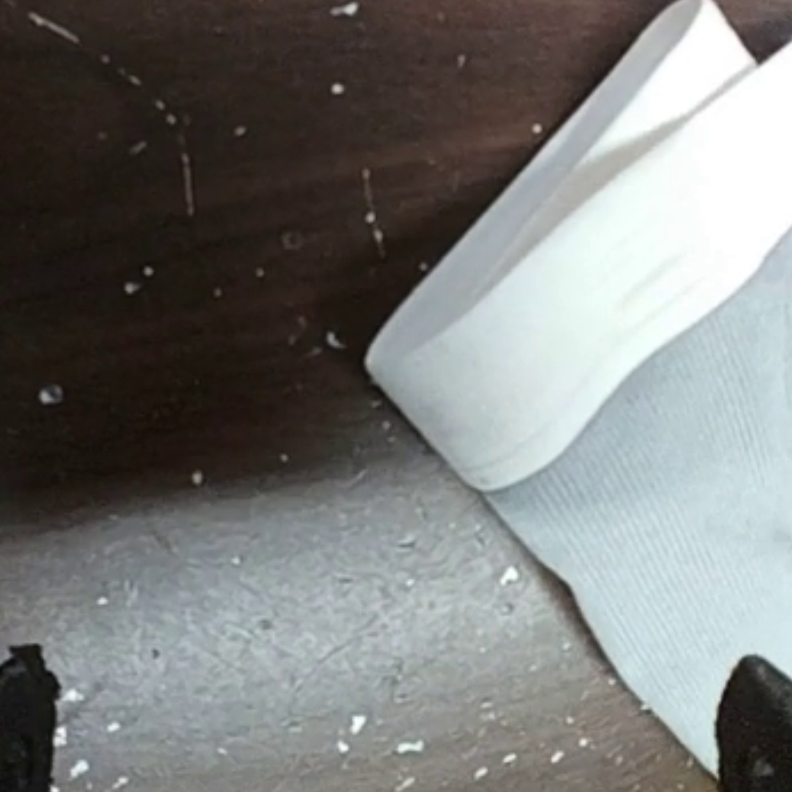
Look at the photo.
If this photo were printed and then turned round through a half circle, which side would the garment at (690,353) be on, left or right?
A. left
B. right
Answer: A
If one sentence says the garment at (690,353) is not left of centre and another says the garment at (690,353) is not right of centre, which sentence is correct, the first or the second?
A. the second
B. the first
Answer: B
